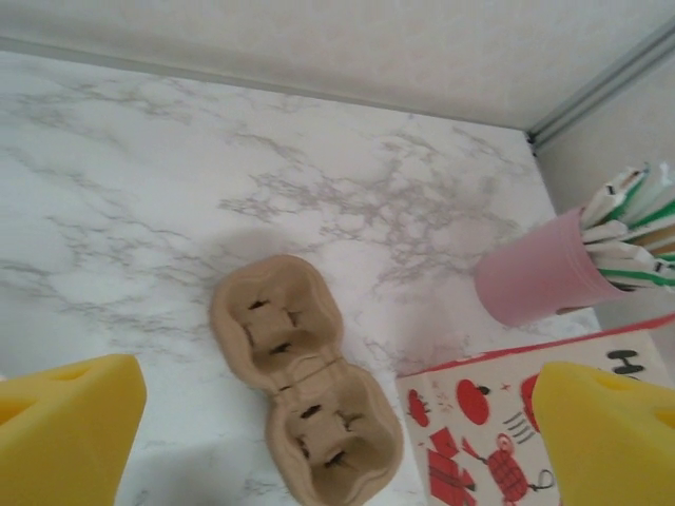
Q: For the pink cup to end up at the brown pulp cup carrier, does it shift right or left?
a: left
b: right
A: a
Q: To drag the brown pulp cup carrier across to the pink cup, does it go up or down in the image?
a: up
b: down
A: a
